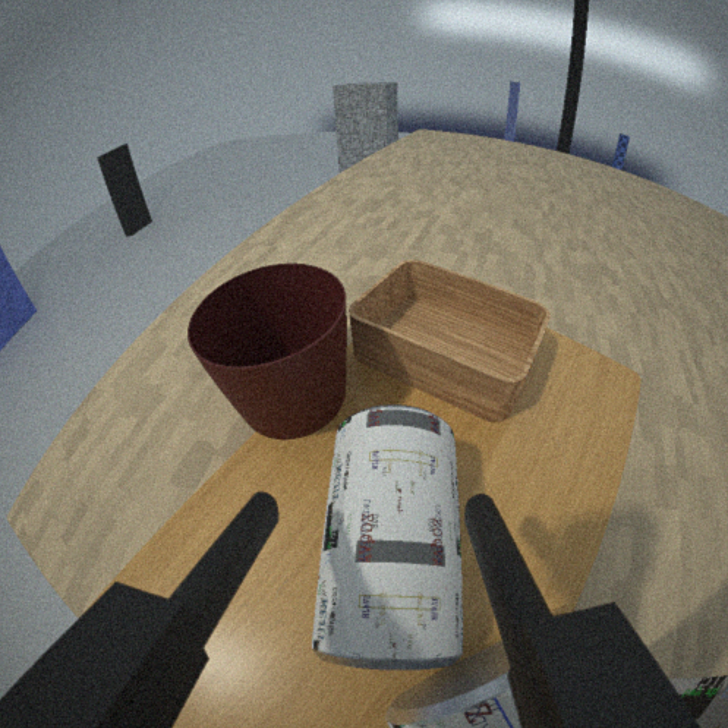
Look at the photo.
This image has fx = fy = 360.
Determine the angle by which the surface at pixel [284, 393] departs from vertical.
about 6 degrees
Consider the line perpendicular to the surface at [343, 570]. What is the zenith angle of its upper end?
about 34 degrees
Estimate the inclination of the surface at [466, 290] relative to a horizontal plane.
about 90 degrees
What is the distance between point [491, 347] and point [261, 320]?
about 0.186m
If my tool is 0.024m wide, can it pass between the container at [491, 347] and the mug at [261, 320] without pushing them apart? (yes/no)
no
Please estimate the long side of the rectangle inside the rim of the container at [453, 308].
about 0.129m
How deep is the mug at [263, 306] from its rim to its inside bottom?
about 0.080m
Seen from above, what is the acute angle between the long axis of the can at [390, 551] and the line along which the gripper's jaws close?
about 88 degrees
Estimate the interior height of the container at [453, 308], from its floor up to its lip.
about 0.041m
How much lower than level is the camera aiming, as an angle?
about 47 degrees
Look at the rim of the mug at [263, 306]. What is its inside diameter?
about 0.097m
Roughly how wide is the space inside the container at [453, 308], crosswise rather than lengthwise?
about 0.089m
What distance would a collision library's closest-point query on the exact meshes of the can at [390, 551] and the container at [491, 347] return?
about 0.045m
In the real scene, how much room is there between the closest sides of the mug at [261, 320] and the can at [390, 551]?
about 0.028m
